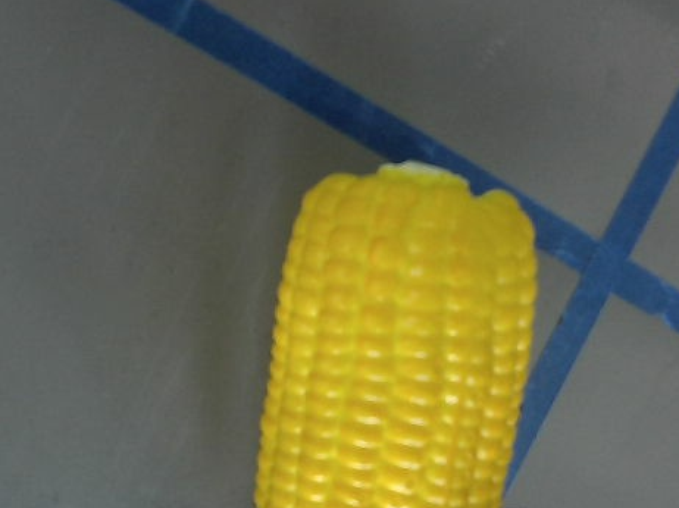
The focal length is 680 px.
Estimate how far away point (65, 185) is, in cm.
14.8
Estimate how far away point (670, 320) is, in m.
0.184
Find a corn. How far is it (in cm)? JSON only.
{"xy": [406, 297], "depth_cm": 12.0}
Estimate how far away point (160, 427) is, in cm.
15.9
